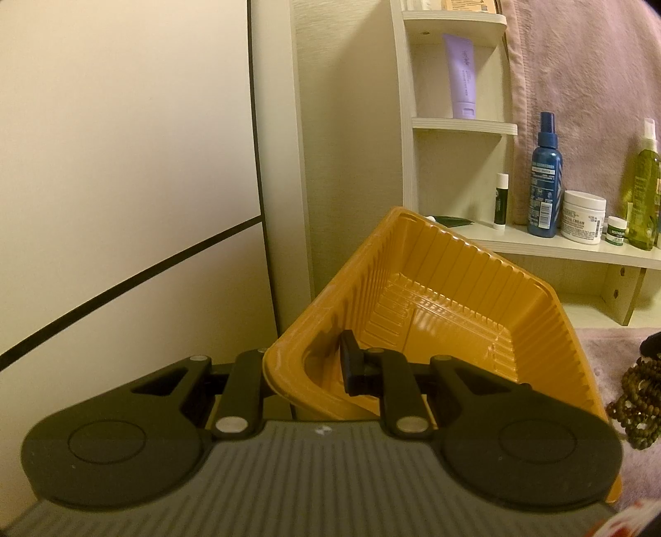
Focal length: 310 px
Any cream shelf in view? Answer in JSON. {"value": true}
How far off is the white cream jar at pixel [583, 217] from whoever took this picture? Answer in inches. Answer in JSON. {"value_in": 10.6}
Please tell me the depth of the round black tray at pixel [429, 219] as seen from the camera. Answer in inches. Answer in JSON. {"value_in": null}
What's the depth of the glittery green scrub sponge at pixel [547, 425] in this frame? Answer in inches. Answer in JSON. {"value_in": null}
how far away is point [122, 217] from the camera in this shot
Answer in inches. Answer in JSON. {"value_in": 9.1}
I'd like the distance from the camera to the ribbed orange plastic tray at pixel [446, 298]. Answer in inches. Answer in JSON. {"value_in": 12.5}
